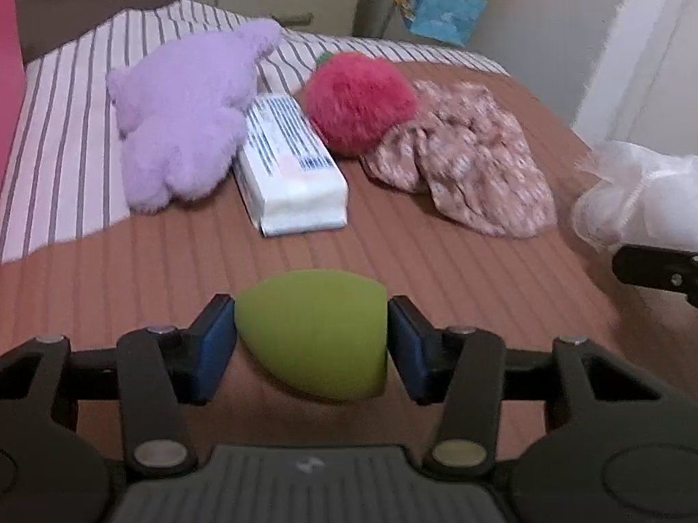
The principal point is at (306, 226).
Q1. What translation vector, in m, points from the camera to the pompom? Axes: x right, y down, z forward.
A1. (0.023, -0.042, 0.235)

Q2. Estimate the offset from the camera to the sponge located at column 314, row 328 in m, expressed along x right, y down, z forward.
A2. (0.002, 0.039, 0.136)

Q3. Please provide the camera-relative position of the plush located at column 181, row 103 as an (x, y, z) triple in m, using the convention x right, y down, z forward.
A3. (-0.056, -0.038, 0.223)

